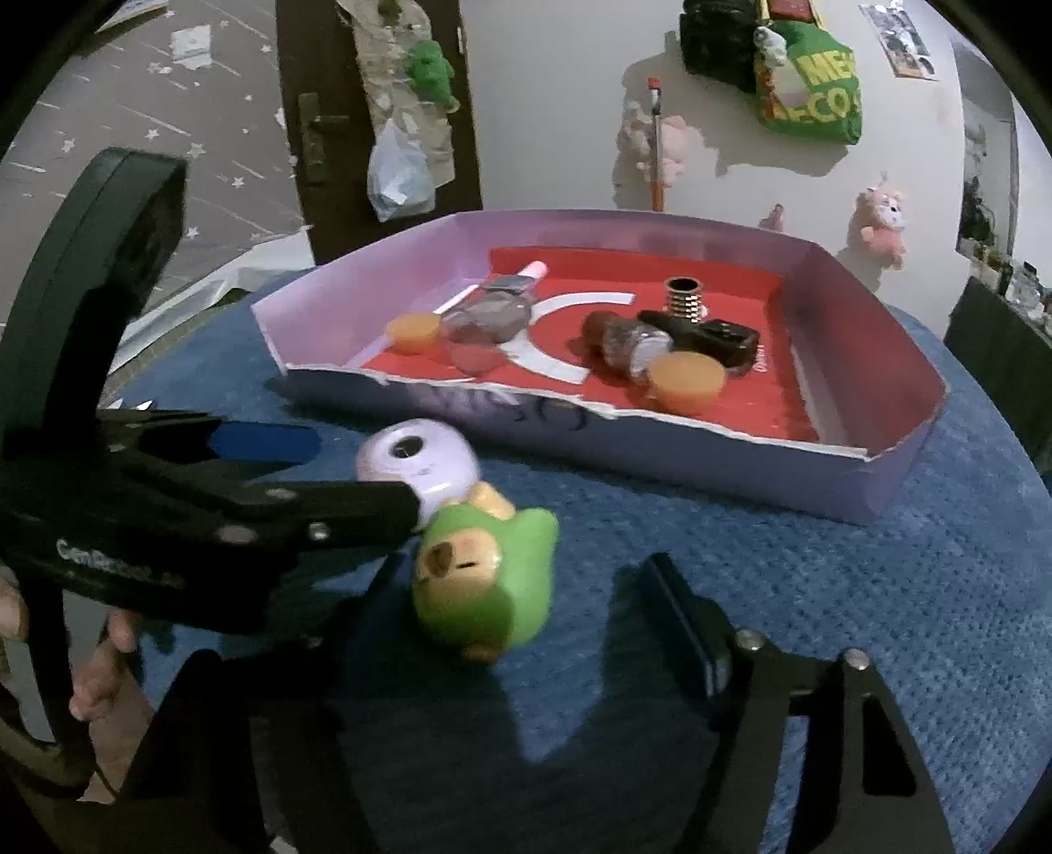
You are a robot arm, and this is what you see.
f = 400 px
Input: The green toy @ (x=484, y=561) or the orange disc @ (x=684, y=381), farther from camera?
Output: the orange disc
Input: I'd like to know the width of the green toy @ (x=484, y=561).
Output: 37 mm
